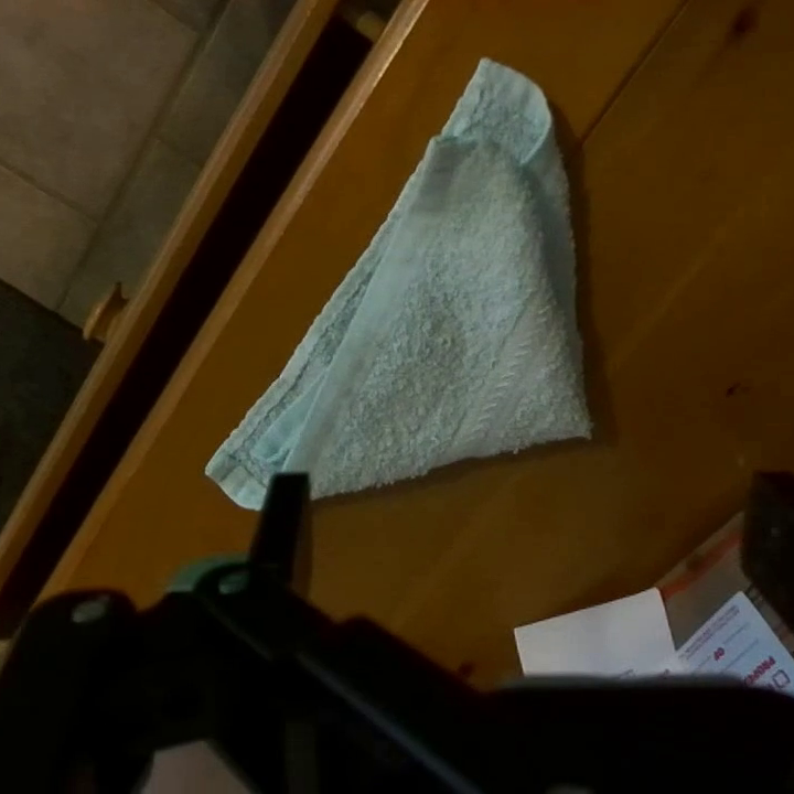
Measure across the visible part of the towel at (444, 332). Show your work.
Physical size ≈ 13.7 cm
Opposite edges: (351, 270), (589, 431)
Size in pixels = sqrt((589 - 351)^2 + (431 - 270)^2) = 287 px
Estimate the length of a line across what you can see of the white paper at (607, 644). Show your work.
Physical size ≈ 8.1 cm
Opposite edges: (522, 669), (669, 627)
Size in pixels = sqrt((669 - 522)^2 + (669 - 627)^2) = 153 px
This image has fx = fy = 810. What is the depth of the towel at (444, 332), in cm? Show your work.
Depth = focal length * physical size / size in pixels = 810 * 13.7 / 287 = 38.7 cm
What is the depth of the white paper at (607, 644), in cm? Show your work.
Depth = focal length * physical size / size in pixels = 810 * 8.1 / 153 = 42.9 cm
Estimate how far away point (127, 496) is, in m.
0.393
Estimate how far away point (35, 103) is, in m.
1.199
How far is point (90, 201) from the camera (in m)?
1.253
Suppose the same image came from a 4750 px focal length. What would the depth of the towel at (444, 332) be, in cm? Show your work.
Depth = focal length * physical size / size in pixels = 4750 * 13.7 / 287 = 226.7 cm
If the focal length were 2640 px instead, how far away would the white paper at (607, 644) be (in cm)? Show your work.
Depth = focal length * physical size / size in pixels = 2640 * 8.1 / 153 = 139.8 cm
